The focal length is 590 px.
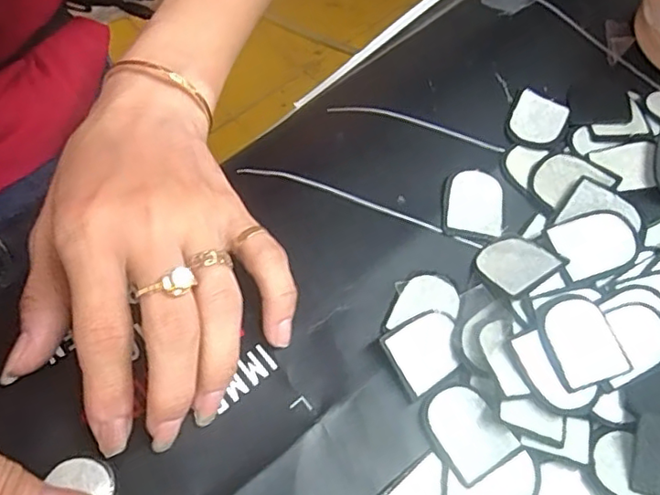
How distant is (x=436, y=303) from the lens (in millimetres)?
239

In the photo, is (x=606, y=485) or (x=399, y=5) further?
(x=399, y=5)

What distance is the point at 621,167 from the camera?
25.4 centimetres

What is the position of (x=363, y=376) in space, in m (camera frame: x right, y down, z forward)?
(0.013, 0.050, 0.227)

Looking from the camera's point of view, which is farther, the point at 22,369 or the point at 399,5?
the point at 399,5

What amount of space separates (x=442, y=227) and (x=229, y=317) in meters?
0.105

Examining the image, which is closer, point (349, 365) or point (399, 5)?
point (349, 365)

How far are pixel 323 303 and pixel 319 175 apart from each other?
0.064 m

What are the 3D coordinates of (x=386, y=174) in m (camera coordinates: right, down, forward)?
(0.026, -0.033, 0.268)

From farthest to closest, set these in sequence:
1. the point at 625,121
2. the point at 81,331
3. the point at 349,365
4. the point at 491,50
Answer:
the point at 491,50
the point at 625,121
the point at 349,365
the point at 81,331

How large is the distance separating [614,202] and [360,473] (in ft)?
0.493

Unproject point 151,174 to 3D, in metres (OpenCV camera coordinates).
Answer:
(-0.065, -0.026, 0.213)

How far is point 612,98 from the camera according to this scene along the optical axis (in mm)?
289

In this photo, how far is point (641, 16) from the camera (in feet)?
0.998

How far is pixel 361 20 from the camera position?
1.325 metres

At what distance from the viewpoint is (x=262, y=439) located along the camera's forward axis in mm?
217

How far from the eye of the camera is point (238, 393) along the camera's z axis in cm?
22.5

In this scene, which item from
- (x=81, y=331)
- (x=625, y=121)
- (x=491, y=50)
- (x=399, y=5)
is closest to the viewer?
(x=81, y=331)

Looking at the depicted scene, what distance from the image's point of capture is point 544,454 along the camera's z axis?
0.211m

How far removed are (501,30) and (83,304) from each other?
25.1 centimetres

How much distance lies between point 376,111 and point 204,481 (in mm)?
183

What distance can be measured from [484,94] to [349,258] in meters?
0.115

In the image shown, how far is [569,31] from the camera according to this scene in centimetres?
31.5
